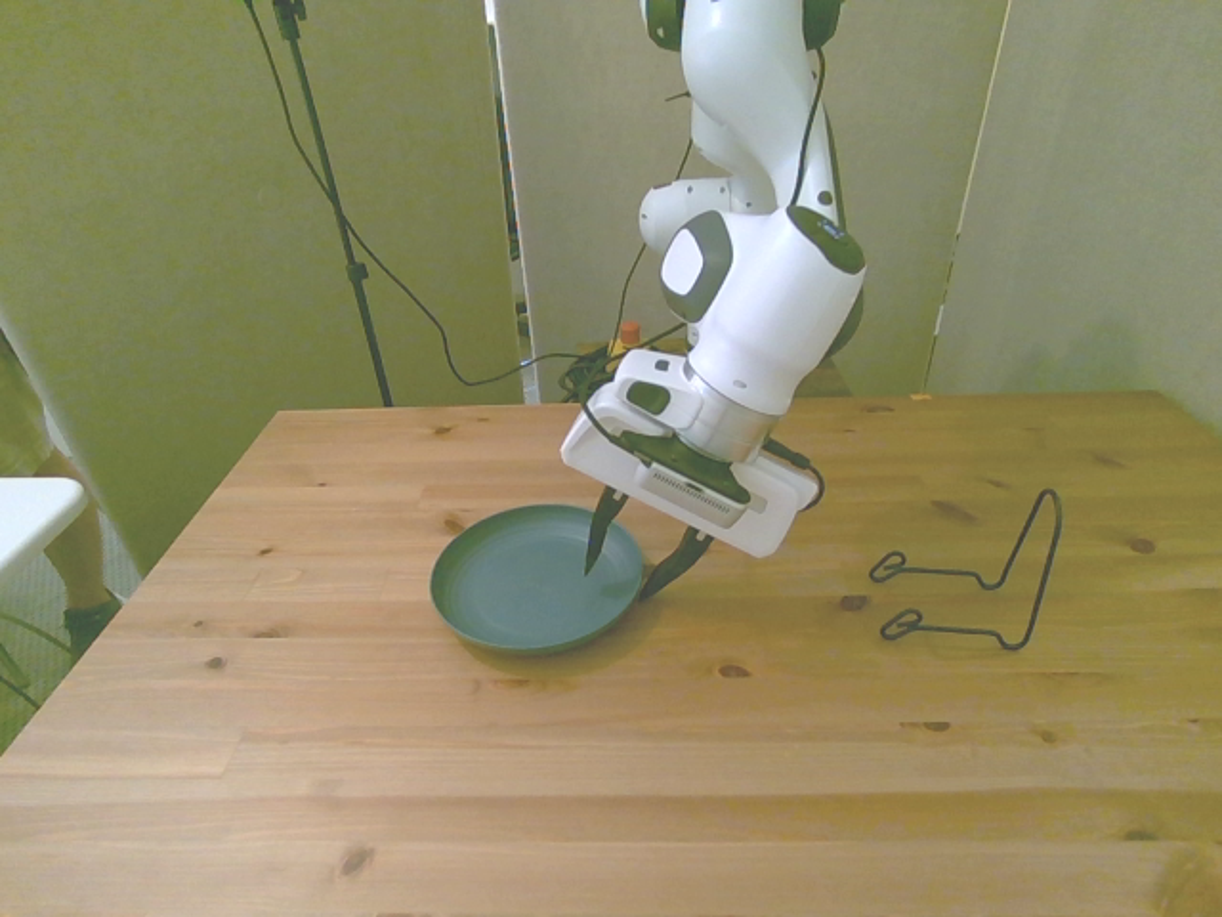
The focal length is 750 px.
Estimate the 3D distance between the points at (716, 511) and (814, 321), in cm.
17.7
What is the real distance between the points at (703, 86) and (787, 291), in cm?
27.6
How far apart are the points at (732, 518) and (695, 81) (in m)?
0.39
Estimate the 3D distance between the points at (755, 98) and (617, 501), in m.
0.37
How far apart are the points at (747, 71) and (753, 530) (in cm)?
39.0
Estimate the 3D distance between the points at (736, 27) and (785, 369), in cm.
31.6
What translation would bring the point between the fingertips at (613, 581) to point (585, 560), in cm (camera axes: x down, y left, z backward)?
-2.2, 2.5, 1.9
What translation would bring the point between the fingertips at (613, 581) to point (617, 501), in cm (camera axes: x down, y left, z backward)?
-7.6, -0.3, 5.1
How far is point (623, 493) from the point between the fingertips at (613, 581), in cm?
9.9
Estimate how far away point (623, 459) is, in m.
0.60
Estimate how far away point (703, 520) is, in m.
0.62
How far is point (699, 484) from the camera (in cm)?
60.5
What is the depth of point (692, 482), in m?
0.60
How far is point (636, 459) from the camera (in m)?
0.60
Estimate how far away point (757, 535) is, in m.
0.62
